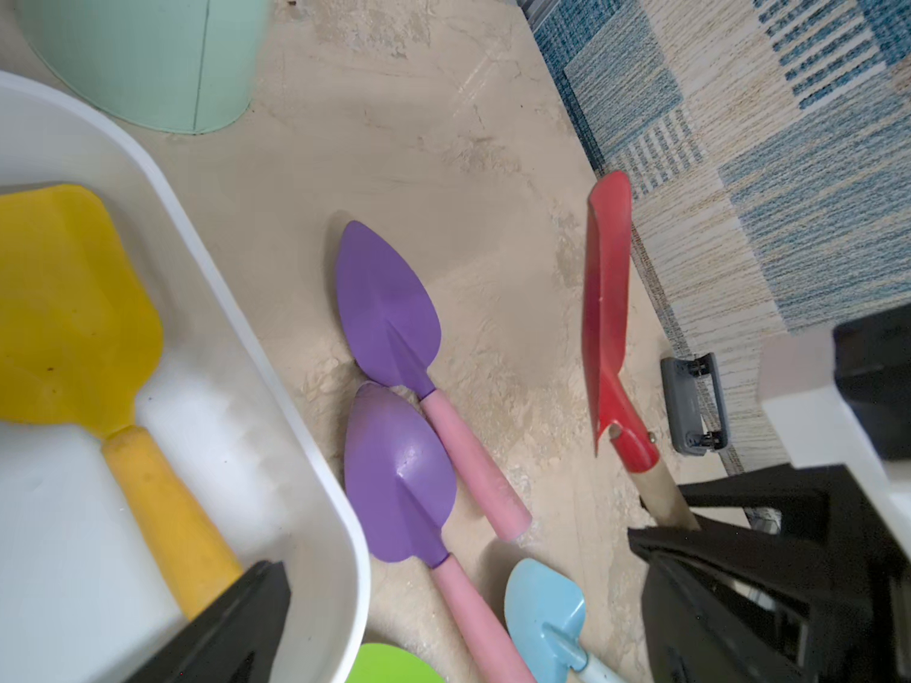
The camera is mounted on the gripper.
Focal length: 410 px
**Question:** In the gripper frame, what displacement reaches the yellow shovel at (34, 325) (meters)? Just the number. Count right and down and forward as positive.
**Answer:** (-0.174, -0.023, 0.087)

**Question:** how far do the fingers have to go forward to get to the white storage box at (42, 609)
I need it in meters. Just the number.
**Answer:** 0.032

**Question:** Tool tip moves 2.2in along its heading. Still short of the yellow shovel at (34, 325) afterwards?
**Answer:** yep

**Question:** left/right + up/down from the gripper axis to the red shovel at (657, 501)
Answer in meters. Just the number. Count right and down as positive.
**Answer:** (0.084, 0.048)

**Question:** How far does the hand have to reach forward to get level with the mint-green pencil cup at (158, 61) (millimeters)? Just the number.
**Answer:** 164

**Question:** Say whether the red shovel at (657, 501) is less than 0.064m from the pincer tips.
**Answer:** nope

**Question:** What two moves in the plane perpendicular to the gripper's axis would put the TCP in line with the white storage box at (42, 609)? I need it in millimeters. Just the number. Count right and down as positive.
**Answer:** (-160, 62)

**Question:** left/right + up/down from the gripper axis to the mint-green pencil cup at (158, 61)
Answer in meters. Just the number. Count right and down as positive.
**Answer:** (-0.144, -0.116)

